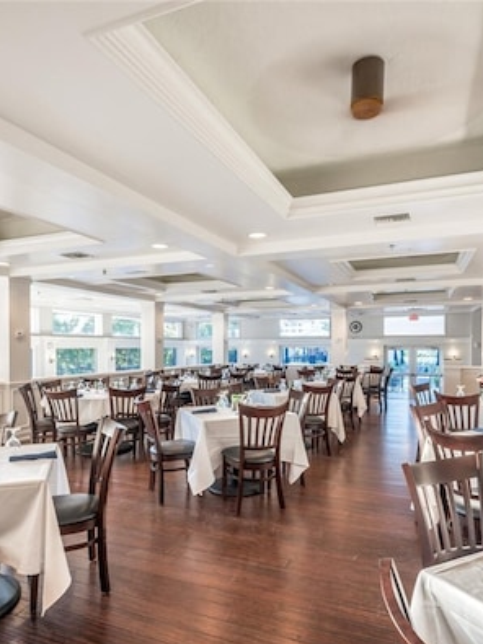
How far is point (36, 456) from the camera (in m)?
2.686
